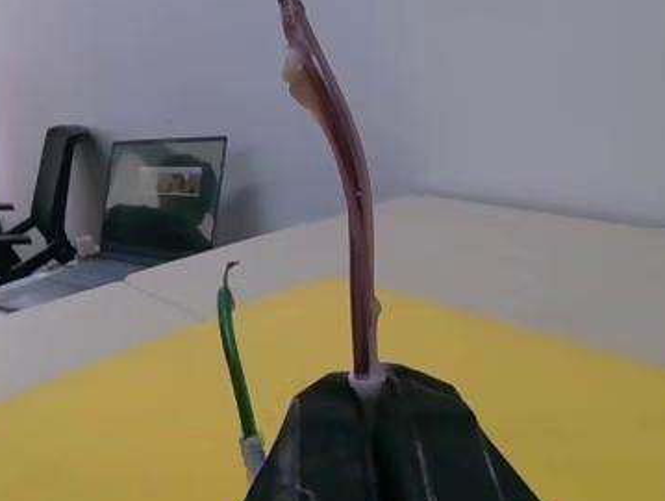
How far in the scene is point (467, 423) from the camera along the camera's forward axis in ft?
0.253

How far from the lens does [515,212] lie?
81.1cm

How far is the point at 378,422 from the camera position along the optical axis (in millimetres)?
81

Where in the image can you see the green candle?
[234, 357]

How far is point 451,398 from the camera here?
0.083 metres

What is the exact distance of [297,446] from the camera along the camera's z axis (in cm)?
7.3

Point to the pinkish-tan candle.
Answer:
[345, 169]

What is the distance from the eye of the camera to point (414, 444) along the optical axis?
0.240 feet

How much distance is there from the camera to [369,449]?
0.073m

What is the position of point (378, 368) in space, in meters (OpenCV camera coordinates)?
(0.006, 0.015, 0.091)

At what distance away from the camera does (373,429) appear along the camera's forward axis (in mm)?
80
